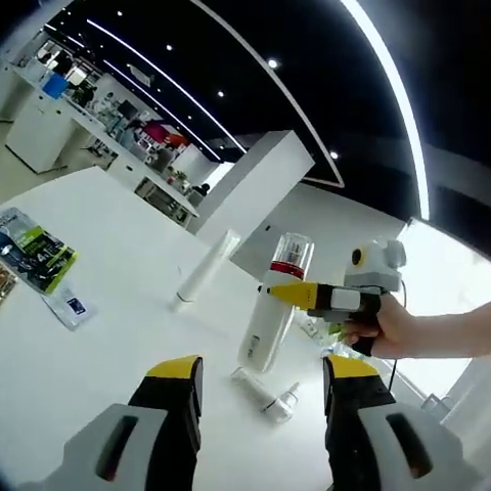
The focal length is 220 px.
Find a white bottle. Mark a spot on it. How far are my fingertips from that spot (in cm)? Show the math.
Where the fingertips would meet: at (256, 343), depth ≈ 12.4 cm
White bottle: at (272, 316), depth ≈ 22.3 cm
Forward = object depth - fingertip depth = 22.3 - 12.4 = 9.9 cm
Right of the fingertips ≈ 1.5 cm
Down from the fingertips ≈ 1.0 cm
Distance = √(forward² + right² + down²) = √(9.9² + 1.5² + 1.0²) = 10.1 cm
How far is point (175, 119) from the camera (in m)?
4.93
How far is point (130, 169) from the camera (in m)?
1.75
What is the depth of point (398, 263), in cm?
24.5
